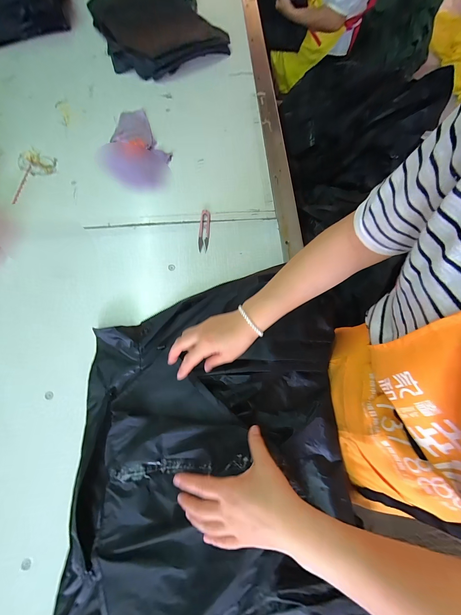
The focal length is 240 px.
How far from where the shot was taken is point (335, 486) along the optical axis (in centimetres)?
39.3

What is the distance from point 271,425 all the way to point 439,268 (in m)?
0.337

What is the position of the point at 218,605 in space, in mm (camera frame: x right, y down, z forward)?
(-16, 383, 305)

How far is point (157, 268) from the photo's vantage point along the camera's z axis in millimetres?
521

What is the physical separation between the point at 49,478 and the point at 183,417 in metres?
0.248

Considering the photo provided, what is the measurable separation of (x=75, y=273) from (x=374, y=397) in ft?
1.909

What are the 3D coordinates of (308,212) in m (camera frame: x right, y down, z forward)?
(0.256, -0.313, 0.816)

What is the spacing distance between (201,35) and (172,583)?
4.329ft

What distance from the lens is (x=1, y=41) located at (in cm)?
74.0

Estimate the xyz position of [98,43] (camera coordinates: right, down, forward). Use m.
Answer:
(-0.380, -0.756, 0.709)

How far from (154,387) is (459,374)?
15.92 inches

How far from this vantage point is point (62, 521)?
37.7cm

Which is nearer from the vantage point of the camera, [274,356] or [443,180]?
[443,180]

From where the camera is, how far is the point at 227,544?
0.277 meters

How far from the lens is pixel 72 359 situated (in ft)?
1.488

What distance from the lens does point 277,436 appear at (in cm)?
41.5

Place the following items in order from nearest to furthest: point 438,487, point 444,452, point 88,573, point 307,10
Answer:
point 444,452 < point 438,487 < point 88,573 < point 307,10

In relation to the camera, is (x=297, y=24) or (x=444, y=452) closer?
(x=444, y=452)

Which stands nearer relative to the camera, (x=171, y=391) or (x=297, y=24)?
(x=171, y=391)

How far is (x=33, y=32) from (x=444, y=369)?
4.268 feet

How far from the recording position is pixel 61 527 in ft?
1.231

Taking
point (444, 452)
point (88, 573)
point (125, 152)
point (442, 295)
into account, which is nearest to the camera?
point (442, 295)

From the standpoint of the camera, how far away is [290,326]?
42.9 cm
